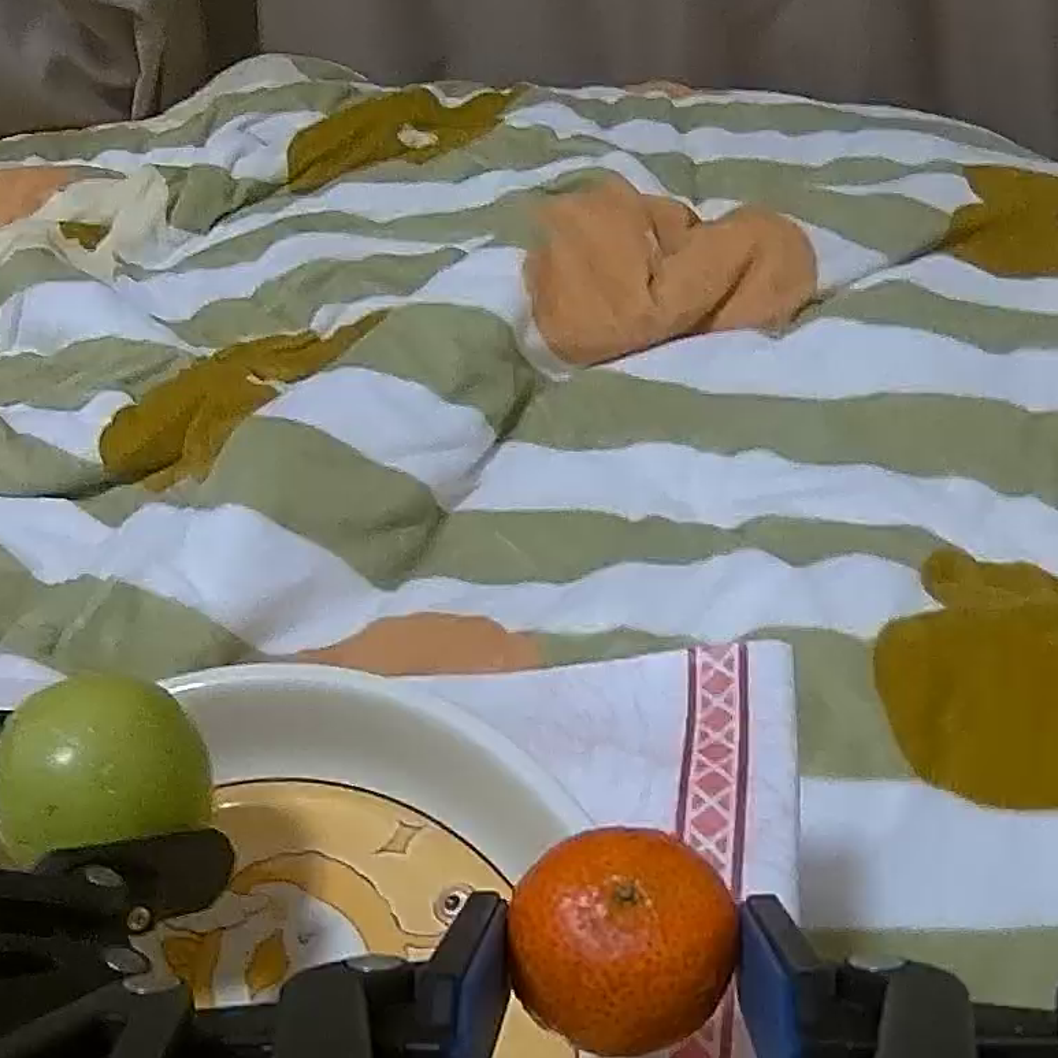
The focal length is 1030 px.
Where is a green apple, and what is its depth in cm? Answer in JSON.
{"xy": [97, 757], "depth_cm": 19.5}
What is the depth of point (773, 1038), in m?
0.108
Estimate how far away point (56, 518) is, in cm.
63.4
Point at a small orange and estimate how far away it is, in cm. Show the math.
Pixel: (622, 931)
Opposite edges: (623, 827), (623, 1055)
Apparent size = 1055 − 827 = 228 px
Real size ≈ 3.1 cm
Depth = focal length × real size ÷ apparent size = 1030 × 3.1 ÷ 228 = 14.0 cm
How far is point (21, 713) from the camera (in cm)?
20.1
